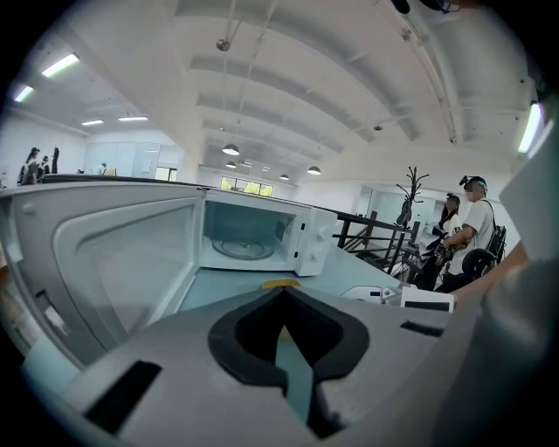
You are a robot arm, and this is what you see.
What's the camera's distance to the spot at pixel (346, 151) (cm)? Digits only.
450.4
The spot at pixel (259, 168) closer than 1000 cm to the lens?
yes
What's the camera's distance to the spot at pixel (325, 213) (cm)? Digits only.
42.2
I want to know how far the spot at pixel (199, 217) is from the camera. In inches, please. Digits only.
12.8
